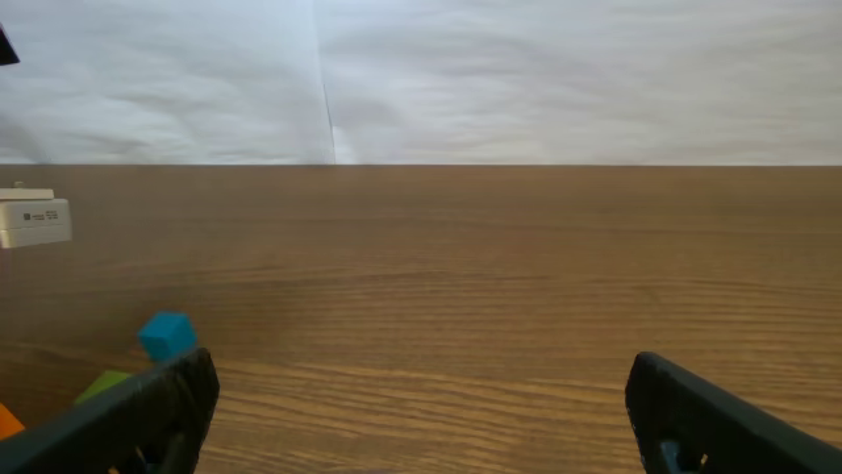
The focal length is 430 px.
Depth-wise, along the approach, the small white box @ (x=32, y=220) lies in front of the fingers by 12.4 cm.
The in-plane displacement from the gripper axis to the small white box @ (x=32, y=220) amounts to 20.4 cm to the left and 2.2 cm down.
